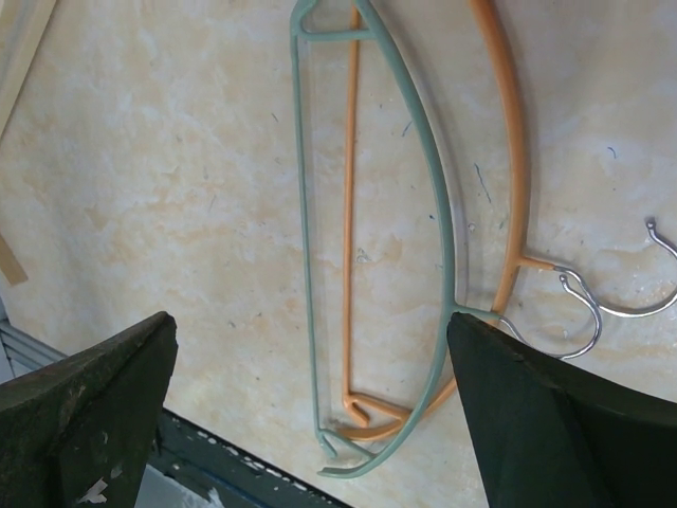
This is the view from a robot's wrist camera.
Please tell me the depth of point (366, 265) as seen from the camera. Roughly is fine. Tell me briefly.
33 centimetres.
Which is at less depth: point (261, 387) or point (514, 314)? Tell me briefly.
Closer: point (514, 314)
How much distance lies between point (36, 356) and point (254, 394), point to point? Roughly is fine. Tell me briefly.
That's roughly 49 centimetres.
From where the camera sits, does point (240, 423) lie nearer than point (150, 93)? Reply YES or NO.
NO.
